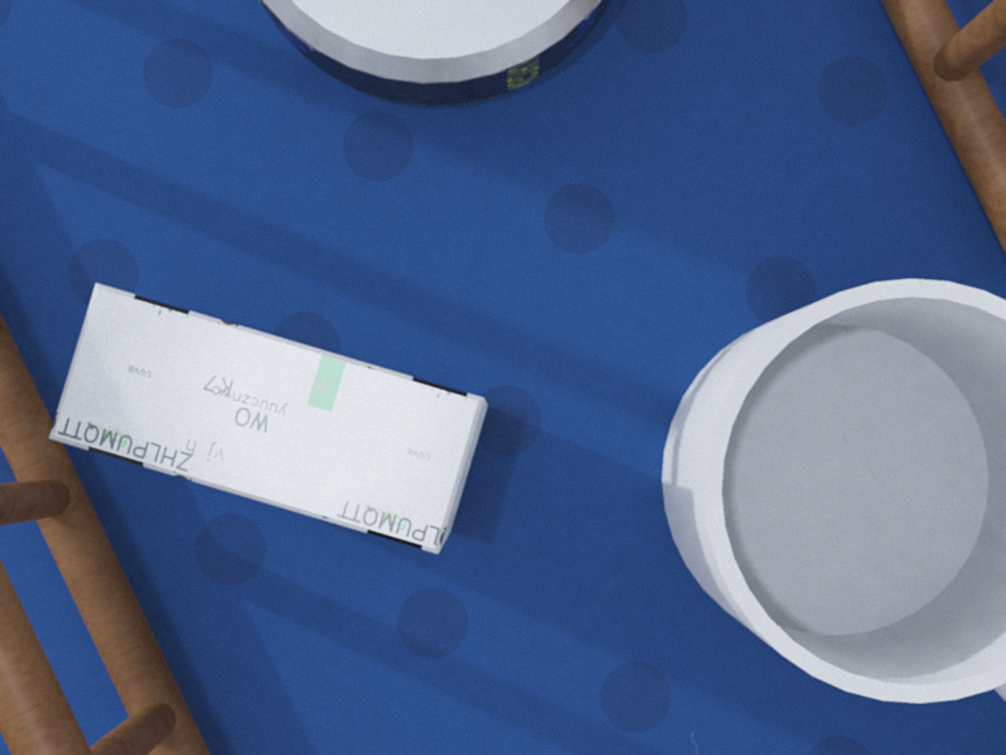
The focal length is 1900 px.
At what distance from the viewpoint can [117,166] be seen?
1.339 ft

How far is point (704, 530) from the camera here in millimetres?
327

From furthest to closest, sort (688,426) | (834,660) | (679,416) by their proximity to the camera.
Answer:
(679,416) → (688,426) → (834,660)

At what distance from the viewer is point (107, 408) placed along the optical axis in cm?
32.7

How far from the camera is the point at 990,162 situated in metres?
0.395

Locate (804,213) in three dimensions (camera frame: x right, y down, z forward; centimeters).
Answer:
(6.5, -3.5, 40.8)

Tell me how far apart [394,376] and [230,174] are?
0.100 metres

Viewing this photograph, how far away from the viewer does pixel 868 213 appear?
1.338 feet

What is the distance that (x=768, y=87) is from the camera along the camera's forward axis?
0.409m

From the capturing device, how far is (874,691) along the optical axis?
1.054 feet

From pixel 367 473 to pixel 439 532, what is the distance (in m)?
0.016

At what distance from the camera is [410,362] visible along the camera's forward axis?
0.407 meters

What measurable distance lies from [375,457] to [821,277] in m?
0.126

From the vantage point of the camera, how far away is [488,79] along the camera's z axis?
38.2cm

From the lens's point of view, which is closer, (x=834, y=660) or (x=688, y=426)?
(x=834, y=660)

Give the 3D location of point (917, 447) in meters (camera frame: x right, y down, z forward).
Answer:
(0.088, 0.015, 0.402)

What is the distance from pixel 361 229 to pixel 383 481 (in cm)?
9.6

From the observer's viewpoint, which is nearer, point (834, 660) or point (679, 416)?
point (834, 660)

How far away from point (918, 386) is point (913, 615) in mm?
48

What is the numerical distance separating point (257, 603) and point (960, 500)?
15.1 cm

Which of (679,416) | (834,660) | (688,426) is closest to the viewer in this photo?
(834,660)

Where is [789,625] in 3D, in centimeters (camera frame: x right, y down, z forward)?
(6.1, 5.2, 40.1)

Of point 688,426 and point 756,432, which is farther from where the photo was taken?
point 756,432
